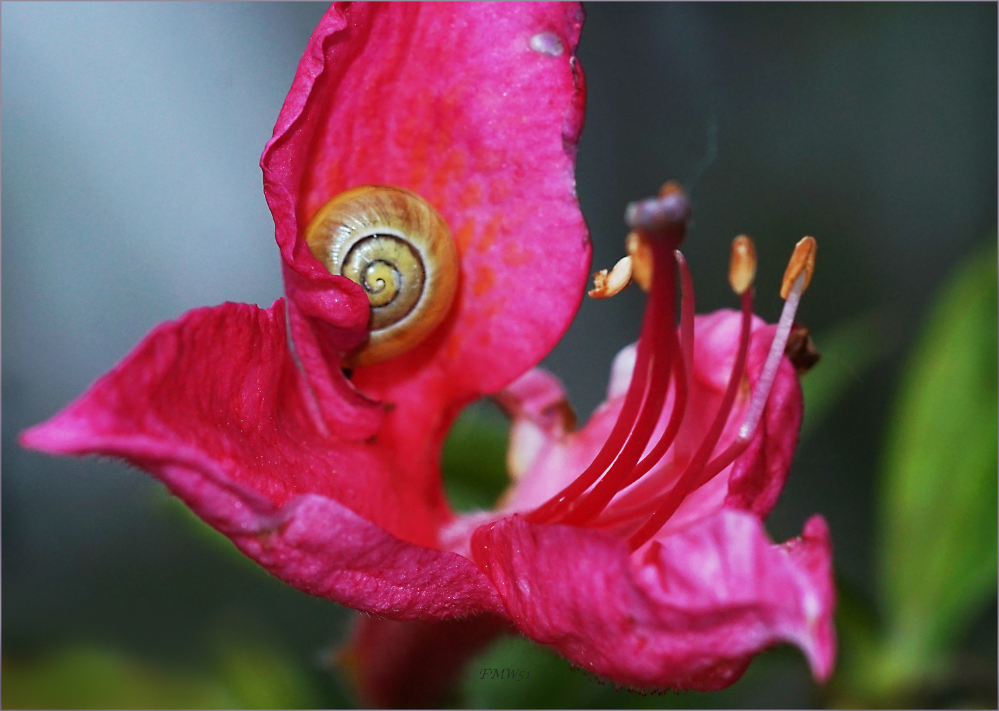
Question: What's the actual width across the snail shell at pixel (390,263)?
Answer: 1.2 centimeters.

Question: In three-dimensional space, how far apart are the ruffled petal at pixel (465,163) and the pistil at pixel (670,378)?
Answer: 2.3 centimeters.

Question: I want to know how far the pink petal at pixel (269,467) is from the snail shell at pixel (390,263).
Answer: 1.8 centimeters.

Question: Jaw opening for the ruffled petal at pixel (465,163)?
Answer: 2.2 centimeters.

